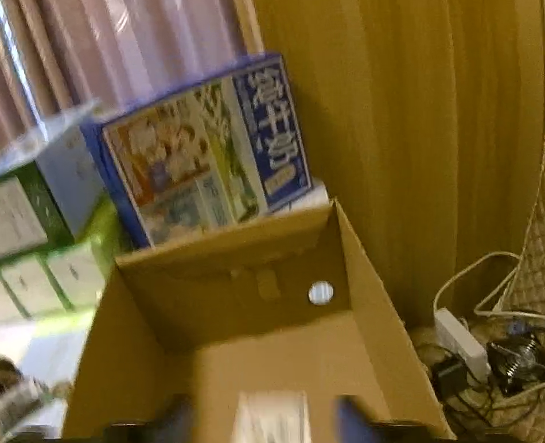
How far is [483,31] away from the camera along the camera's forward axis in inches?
24.35

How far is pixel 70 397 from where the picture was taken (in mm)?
239

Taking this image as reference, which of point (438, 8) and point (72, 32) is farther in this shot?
point (72, 32)

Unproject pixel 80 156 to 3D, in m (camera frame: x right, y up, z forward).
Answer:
(-0.268, 0.101, 0.563)

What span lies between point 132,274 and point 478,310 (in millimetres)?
673

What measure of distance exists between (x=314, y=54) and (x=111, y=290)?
47.0 centimetres

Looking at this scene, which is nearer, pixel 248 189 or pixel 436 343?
pixel 248 189

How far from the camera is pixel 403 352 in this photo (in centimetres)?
23.6

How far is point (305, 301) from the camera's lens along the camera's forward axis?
42.3 cm

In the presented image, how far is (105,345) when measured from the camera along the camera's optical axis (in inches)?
12.24

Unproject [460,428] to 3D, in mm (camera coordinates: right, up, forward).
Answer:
(321, -333, 608)

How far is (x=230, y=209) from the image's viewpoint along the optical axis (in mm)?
600

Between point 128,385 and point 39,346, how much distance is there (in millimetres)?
266

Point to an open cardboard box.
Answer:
(376, 325)

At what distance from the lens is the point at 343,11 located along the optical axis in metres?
0.600

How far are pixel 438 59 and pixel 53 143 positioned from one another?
591 millimetres

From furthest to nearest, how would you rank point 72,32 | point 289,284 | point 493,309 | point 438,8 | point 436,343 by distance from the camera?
point 72,32, point 493,309, point 436,343, point 438,8, point 289,284

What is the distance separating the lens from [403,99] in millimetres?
674
